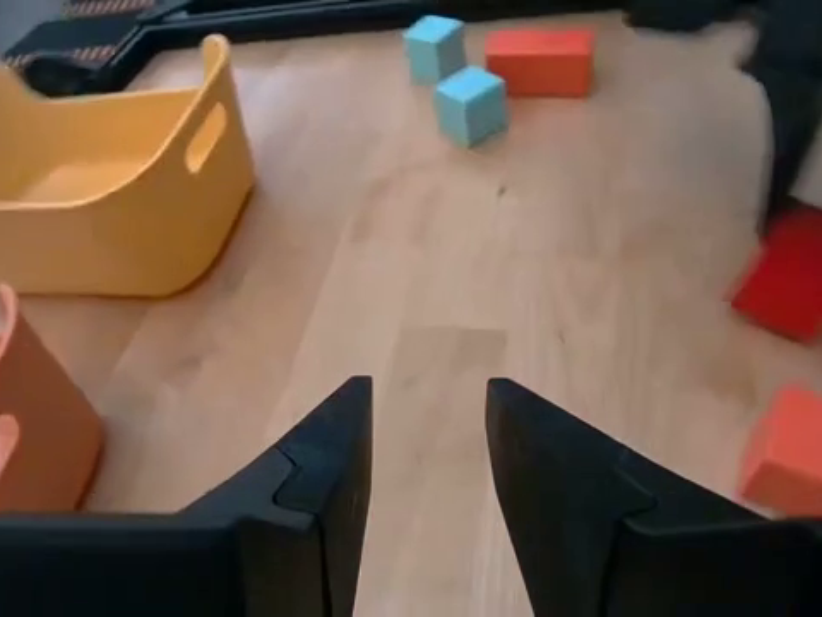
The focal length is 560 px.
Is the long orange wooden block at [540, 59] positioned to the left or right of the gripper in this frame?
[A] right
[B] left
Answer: A
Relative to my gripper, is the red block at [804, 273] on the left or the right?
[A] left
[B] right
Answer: B
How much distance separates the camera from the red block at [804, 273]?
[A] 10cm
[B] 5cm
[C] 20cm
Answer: C
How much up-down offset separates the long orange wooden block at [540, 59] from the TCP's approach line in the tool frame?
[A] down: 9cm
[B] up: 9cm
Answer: B
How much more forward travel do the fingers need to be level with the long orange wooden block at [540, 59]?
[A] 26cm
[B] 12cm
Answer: A
